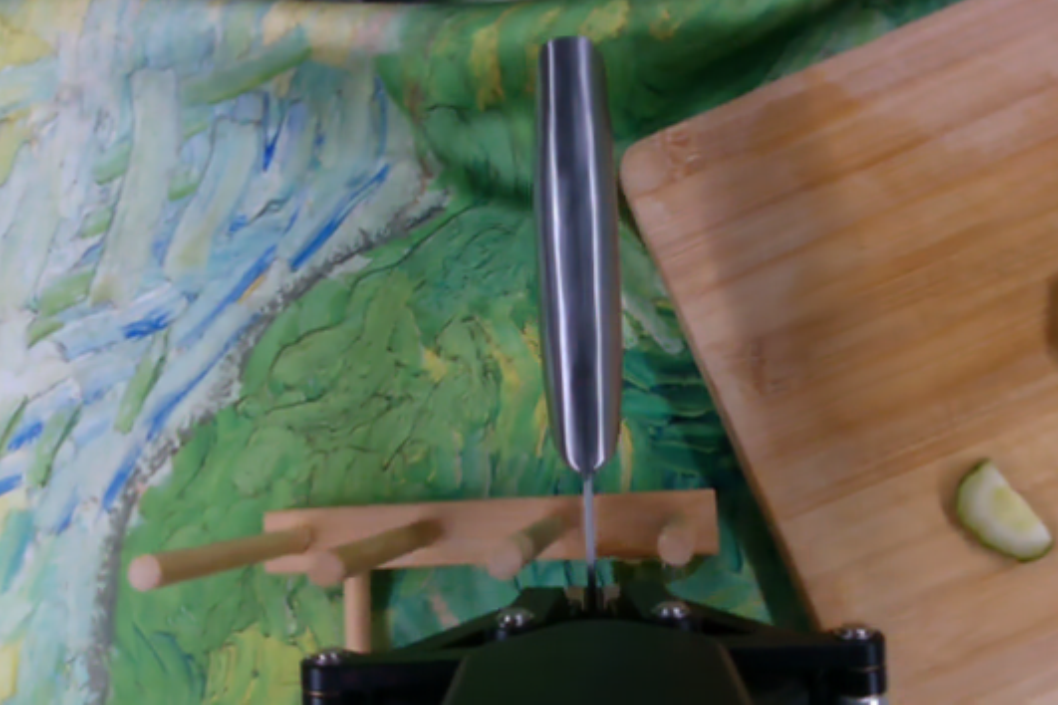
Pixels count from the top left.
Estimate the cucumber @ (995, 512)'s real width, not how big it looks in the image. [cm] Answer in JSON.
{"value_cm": 1.9}
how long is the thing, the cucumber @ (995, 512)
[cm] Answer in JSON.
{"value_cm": 3.3}
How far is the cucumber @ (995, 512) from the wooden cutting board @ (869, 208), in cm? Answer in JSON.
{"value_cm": 10.8}
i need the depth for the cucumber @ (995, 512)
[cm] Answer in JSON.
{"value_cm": 29.2}
